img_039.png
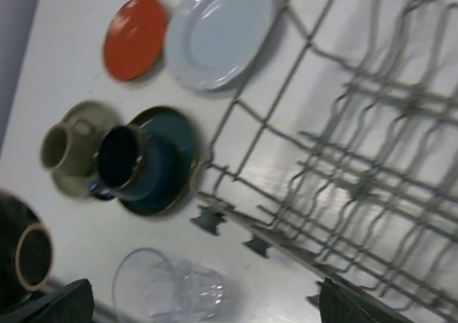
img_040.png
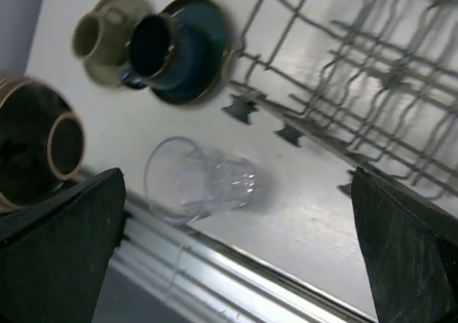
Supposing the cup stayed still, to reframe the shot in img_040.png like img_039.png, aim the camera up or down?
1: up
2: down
1: up

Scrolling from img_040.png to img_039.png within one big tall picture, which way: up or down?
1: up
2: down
1: up

